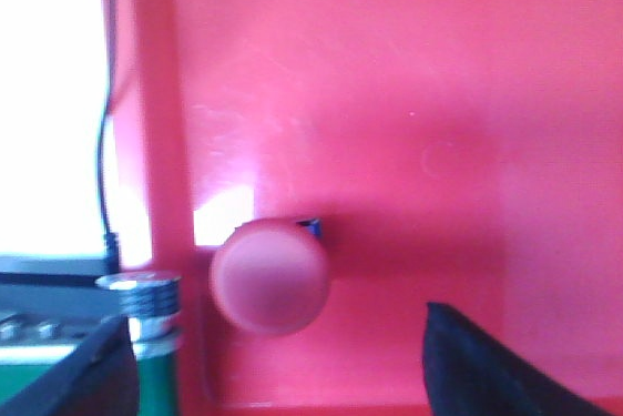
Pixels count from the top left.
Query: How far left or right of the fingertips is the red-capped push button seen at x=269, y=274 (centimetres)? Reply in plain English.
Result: 0.5 centimeters to the left to line up with the red-capped push button seen at x=269, y=274.
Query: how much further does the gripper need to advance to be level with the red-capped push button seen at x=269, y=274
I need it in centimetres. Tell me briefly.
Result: Close to 5.4 centimeters.
